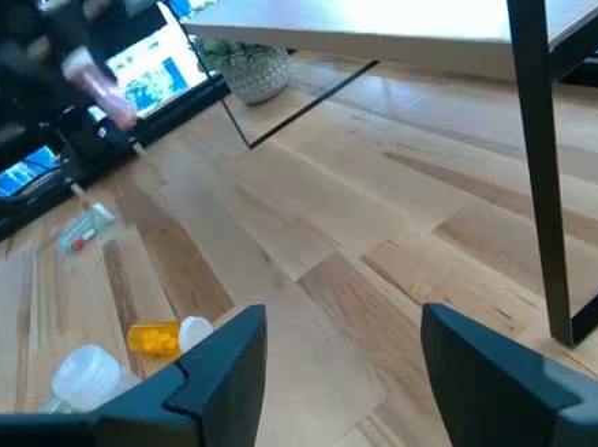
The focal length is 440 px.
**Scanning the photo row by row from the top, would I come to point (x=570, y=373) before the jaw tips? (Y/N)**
N

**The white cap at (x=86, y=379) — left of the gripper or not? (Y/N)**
Y

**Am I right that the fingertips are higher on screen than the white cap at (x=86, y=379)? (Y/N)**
Y

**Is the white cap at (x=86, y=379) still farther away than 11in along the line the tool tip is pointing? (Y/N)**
N

